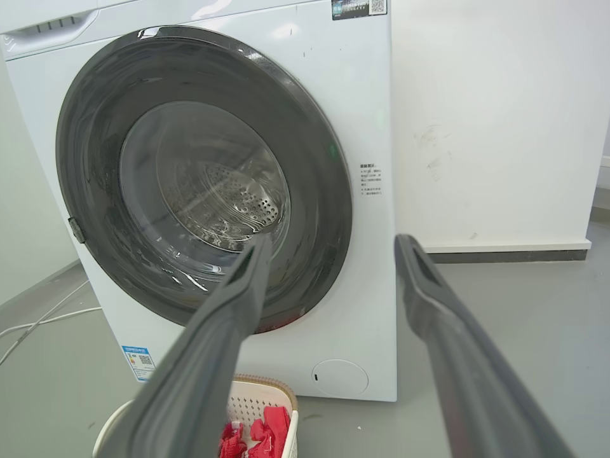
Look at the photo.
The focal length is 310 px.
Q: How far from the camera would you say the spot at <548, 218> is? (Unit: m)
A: 0.971 m.
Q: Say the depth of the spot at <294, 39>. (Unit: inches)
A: 15.6 in.
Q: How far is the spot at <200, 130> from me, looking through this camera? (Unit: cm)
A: 49.8 cm.
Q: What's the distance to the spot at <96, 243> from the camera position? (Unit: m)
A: 0.571 m.
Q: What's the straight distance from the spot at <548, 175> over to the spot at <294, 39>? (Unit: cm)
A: 94.4 cm.
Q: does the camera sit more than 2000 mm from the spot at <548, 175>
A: No.
